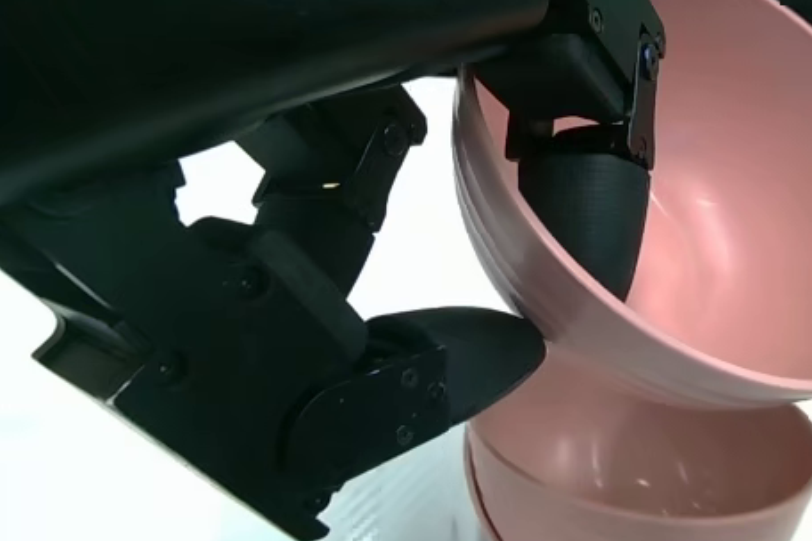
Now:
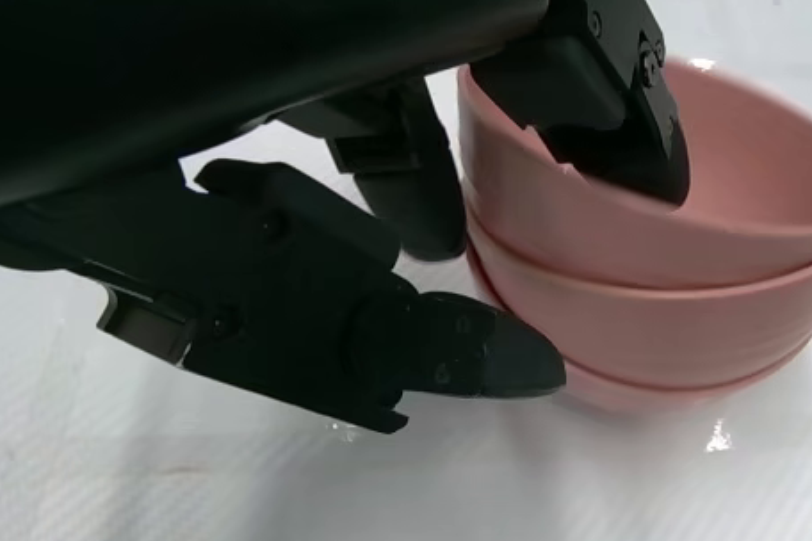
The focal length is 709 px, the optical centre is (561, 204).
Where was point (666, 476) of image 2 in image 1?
out of view
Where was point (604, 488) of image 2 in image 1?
out of view
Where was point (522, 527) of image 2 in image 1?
out of view
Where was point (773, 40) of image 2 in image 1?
hidden
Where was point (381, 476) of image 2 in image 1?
out of view
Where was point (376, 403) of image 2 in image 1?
on the gripper
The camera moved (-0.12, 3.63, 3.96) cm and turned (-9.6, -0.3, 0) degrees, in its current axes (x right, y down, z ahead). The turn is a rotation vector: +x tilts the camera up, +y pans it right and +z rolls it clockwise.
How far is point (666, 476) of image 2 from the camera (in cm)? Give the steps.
Match in image 1: out of view, so can't triangulate
Estimated depth ≈ 22.9 cm
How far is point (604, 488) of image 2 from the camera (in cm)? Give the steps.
Match in image 1: out of view, so can't triangulate
Estimated depth ≈ 22.4 cm
